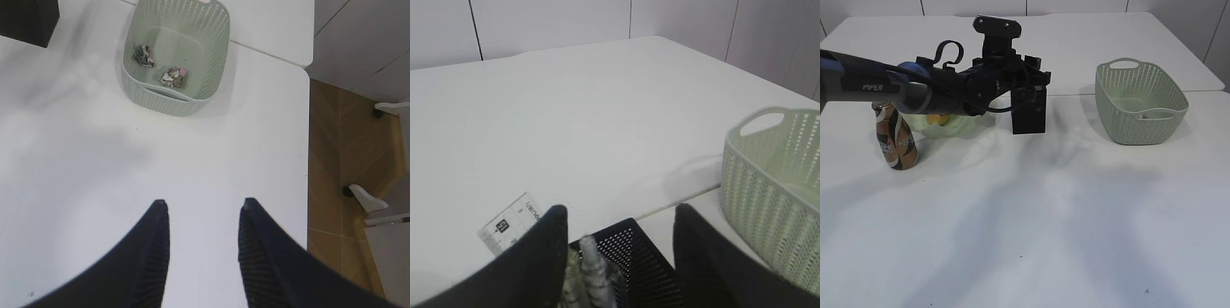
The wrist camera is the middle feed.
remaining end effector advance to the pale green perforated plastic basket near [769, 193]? 116 mm along the approach axis.
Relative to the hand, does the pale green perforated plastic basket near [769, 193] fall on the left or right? My answer: right.
